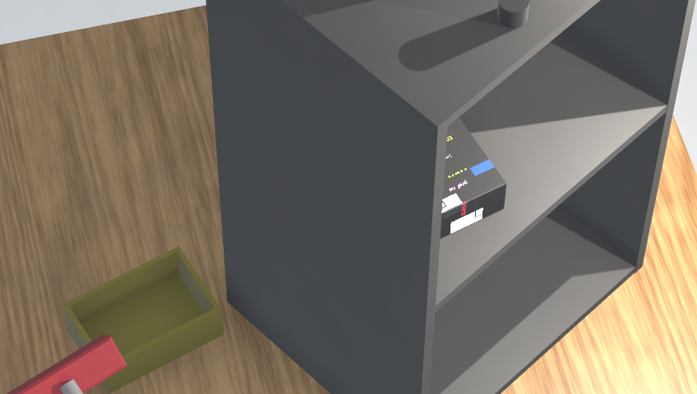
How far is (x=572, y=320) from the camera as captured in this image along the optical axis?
7.043 ft

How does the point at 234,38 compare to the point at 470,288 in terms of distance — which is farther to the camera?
the point at 470,288

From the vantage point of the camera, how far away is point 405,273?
1841 mm

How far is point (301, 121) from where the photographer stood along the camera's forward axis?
1811 mm

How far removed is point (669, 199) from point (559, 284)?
0.481ft

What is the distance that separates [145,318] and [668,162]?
0.510m

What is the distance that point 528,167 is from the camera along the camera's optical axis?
1.936 meters

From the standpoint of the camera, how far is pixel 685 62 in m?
3.412

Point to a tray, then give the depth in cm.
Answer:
[147,315], 215.6 cm

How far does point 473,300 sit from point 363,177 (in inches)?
15.57

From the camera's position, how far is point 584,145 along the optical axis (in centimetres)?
194.8

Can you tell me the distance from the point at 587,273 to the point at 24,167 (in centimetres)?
53.1

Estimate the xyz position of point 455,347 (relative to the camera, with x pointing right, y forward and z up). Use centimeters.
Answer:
(9.5, 213.1, -13.3)

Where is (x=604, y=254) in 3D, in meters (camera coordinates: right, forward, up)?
(0.232, 2.185, -0.052)

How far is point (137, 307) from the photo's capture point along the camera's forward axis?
216.0 cm

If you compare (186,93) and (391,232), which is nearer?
(391,232)

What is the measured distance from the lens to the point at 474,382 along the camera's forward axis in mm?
2111

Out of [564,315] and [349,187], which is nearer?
[349,187]
